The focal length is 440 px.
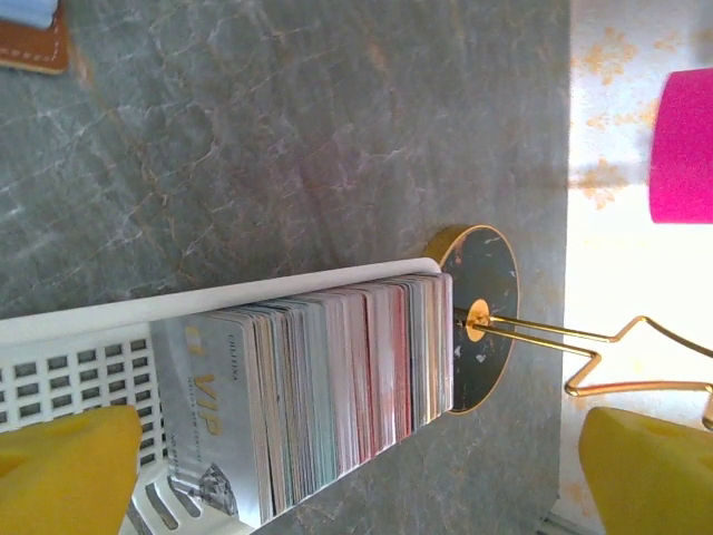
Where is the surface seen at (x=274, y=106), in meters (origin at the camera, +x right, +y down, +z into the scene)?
(-0.044, -0.080, 0.221)

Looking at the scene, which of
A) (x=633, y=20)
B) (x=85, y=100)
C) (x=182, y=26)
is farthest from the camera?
(x=633, y=20)

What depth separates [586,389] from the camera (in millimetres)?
235

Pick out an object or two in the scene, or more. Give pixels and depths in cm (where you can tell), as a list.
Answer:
- gold rack (479, 323): 34.6 cm
- pink glass (682, 146)
- cards (335, 380): 19.2 cm
- white tray (78, 361): 16.5 cm

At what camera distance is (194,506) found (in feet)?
0.609

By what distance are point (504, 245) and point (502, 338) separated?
0.276 feet

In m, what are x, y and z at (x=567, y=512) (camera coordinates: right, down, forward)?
(0.298, 0.358, 0.622)

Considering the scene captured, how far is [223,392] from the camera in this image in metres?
0.166

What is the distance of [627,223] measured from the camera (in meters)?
0.506

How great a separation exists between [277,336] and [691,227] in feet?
1.625

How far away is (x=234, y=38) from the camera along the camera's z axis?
0.202m

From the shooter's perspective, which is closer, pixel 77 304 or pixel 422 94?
pixel 77 304

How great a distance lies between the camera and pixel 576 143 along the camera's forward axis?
20.63 inches

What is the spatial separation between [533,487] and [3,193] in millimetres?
608

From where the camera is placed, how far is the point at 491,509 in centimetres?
46.2

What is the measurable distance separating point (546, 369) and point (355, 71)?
0.440m

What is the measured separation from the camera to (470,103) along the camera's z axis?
0.354m
